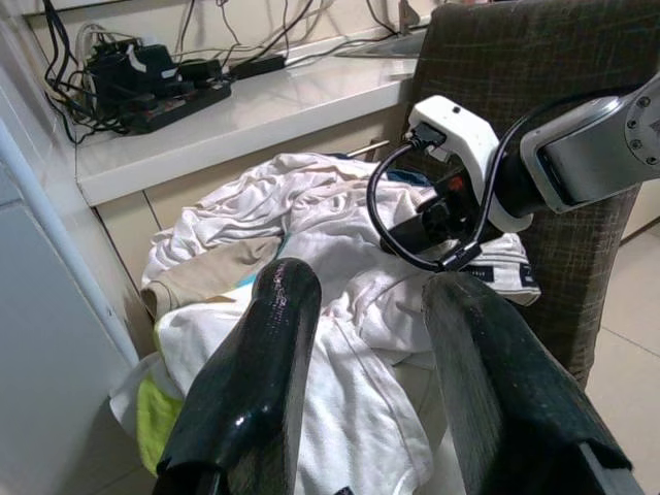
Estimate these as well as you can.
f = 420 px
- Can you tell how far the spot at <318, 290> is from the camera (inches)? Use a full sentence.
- Relative to the camera, the spot at <318, 290> sits at a depth of 3.8 inches.
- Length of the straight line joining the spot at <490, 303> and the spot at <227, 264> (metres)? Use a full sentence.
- The 3D distance between the spot at <490, 303> and the spot at <227, 264> comes to 0.359 metres.
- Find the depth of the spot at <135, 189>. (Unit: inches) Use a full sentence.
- The spot at <135, 189> is at a depth of 22.6 inches.
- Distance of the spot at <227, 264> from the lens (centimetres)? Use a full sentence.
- From the viewpoint of this photo, the spot at <227, 264> is 41.1 centimetres away.
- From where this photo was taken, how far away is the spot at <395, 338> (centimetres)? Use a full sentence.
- Relative to the camera, the spot at <395, 338> sits at a depth of 29.8 centimetres.
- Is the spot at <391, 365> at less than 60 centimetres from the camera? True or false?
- true
